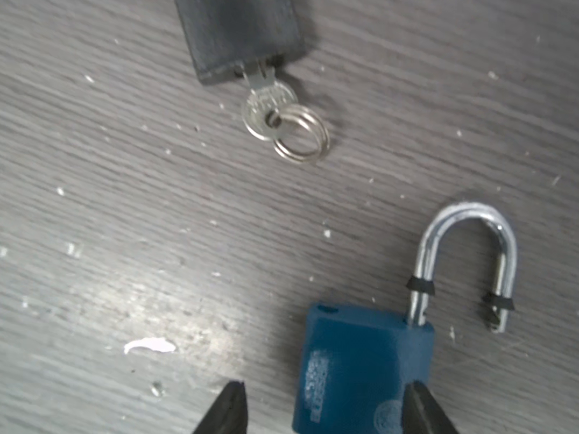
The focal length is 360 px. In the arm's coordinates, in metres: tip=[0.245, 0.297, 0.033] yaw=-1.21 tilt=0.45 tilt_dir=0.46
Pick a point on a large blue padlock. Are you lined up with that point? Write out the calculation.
Large blue padlock: pixel (366, 347)
Going straight down, the gripper lands at: (324, 382)
Offset right in the picture ≈ 0.012 m
Offset up in the picture ≈ 0.010 m
Picture right, in the arm's axes = (cos(yaw), sin(yaw)) = (cos(-1.21), sin(-1.21)) = (0.353, -0.936)
Picture up, in the arm's axes = (-sin(yaw), cos(yaw)) = (0.936, 0.353)
Move = offset right × picture right + offset up × picture up = 0.012 × (0.353, -0.936) + 0.010 × (0.936, 0.353) = (0.014, -0.008) m
Target = tip + move = (0.245, 0.297) + (0.014, -0.008) = (0.259, 0.289) m
Distance to move = √(0.014² + (-0.008)²) = 0.016 m
Lined up (within 0.02 m)? 0.016 < 0.02, so yes
